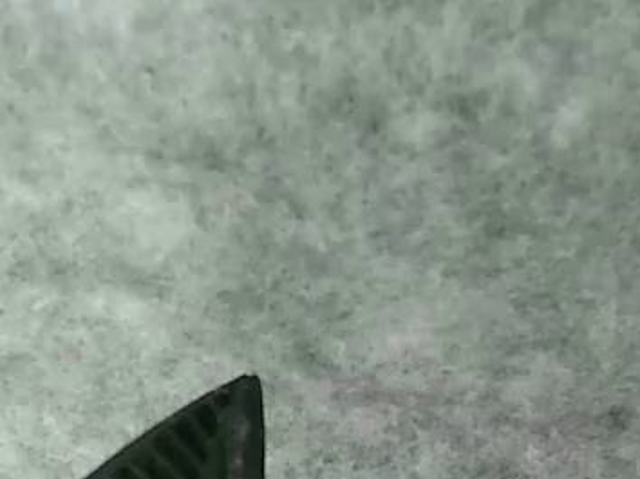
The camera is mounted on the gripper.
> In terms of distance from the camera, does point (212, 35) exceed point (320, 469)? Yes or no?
No.
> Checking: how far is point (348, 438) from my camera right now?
It's roughly 0.130 m from the lens.
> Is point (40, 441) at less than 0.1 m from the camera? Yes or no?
No.
